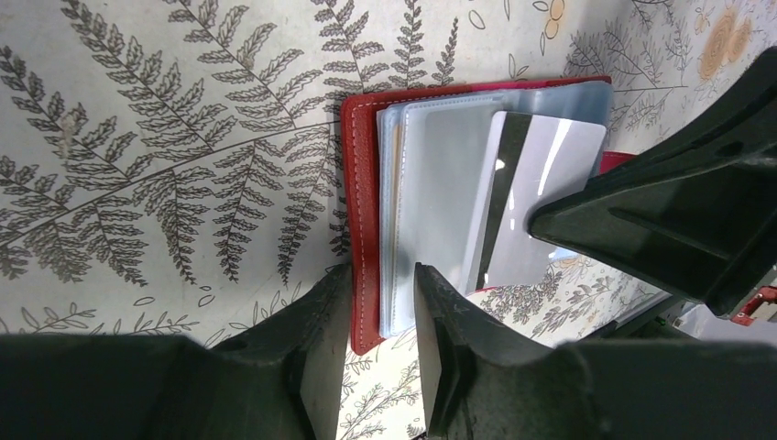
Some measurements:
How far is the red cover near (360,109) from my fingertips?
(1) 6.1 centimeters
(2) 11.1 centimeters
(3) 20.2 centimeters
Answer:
1
